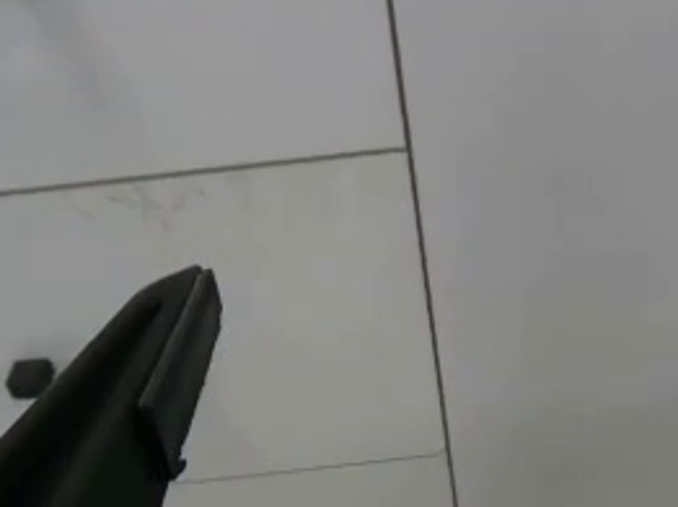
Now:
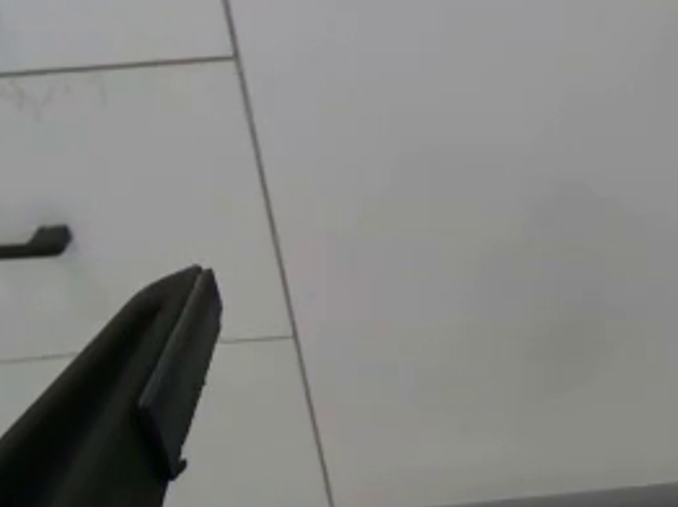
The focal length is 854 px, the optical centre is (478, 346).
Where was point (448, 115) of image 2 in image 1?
[658, 204]
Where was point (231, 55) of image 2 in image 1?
[402, 146]
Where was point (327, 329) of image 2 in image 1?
[487, 444]
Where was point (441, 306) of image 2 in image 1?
[622, 415]
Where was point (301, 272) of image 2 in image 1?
[463, 385]
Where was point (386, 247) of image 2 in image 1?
[566, 353]
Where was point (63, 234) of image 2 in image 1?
hidden
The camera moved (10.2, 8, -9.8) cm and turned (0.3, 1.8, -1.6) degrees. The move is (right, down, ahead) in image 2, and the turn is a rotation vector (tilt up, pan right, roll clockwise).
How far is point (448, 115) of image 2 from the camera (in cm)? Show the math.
Match in image 1: (658, 204)
Lens distortion: small
Without the rotation = (658, 204) rotated by (-0.3, -1.8, 1.6) degrees = (634, 214)
Disparity in x = 634 - 448 = 186 px
Pixels from centre = 634 - 478 = 156 px
Depth = (focal length * move right - pixels from centre * move ahead) / disparity = (854 * 10.2 - 156 * (-9.8)) / 186 = (8710.8 - (-1528.8)) / 186 = 10239.6 / 186 = 55.1 cm
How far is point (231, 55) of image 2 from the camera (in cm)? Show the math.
Match in image 1: (402, 146)
Lens distortion: small
Without the rotation = (402, 146) rotated by (-0.3, -1.8, 1.6) degrees = (381, 148)
Disparity in x = 381 - 231 = 150 px
Pixels from centre = 381 - 478 = -97 px
Depth = (focal length * move right - pixels from centre * move ahead) / disparity = (854 * 10.2 - (-97) * (-9.8)) / 150 = (8710.8 - 950.6) / 150 = 7760.2 / 150 = 51.7 cm
